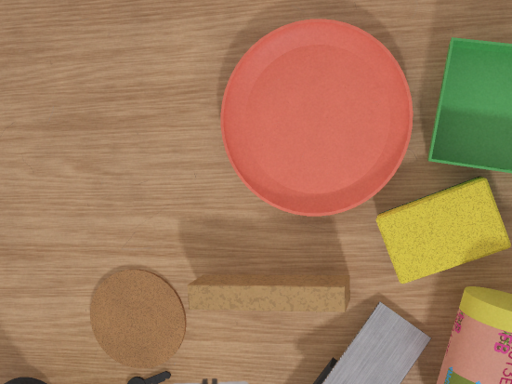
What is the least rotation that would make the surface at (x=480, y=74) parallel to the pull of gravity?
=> 90 deg
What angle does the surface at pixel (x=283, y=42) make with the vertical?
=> 60 deg
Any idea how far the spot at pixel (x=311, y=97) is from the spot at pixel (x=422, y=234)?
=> 144 mm
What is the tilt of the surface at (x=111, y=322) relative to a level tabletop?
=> 0 deg
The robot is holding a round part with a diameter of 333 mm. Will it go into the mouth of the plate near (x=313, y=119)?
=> No
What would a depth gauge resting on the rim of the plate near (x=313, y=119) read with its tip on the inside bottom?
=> 12 mm
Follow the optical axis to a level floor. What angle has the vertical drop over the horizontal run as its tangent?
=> 76 deg
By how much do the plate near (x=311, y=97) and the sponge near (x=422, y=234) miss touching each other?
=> 15 mm
